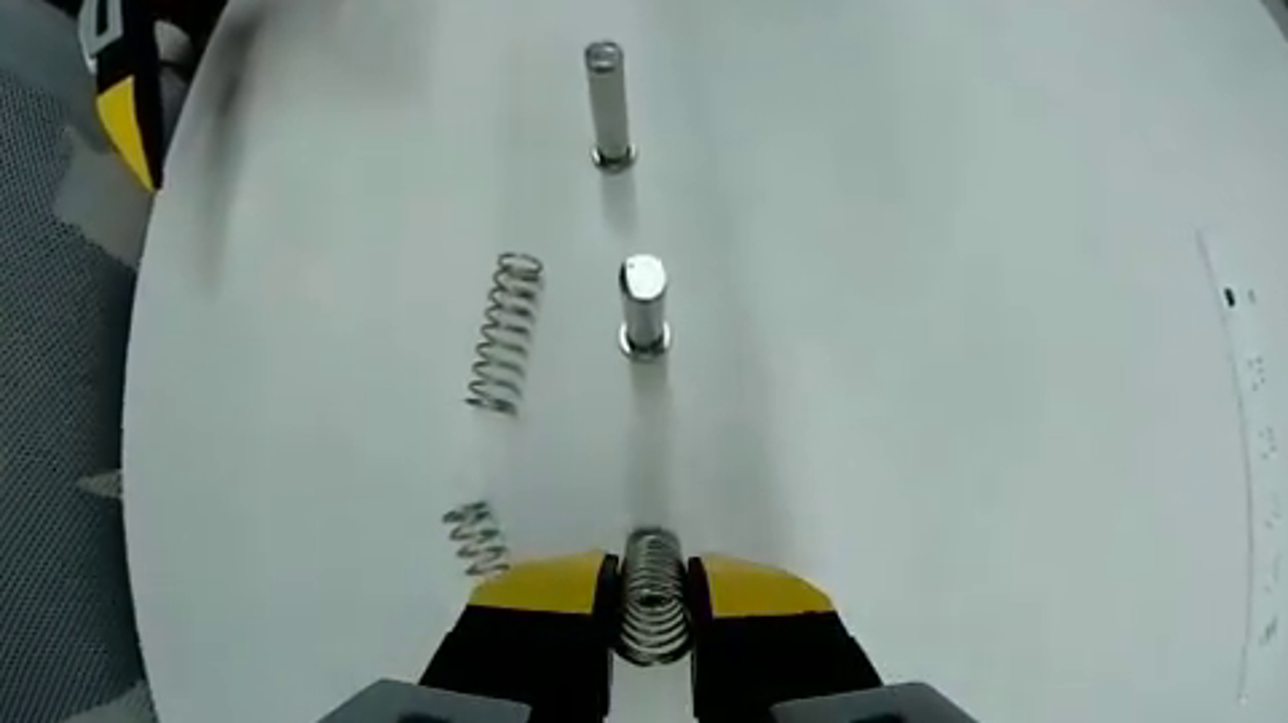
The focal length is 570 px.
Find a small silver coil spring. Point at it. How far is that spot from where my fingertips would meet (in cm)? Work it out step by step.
Where the fingertips would meet: at (656, 570), depth ~ 12.5 cm
Small silver coil spring: at (515, 298), depth ~ 19.4 cm
Ahead = object depth - fingertip depth = 19.4 - 12.5 = 6.9 cm
Right of the fingertips ~ -4.7 cm
Down from the fingertips ~ -6.6 cm
Total distance = sqrt(ahead**2 + right**2 + down**2) = sqrt(6.9**2 + (-4.7)**2 + (-6.6)**2) = 10.6 cm
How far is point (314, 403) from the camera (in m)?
0.183
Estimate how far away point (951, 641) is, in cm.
15.4
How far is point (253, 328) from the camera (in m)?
0.193
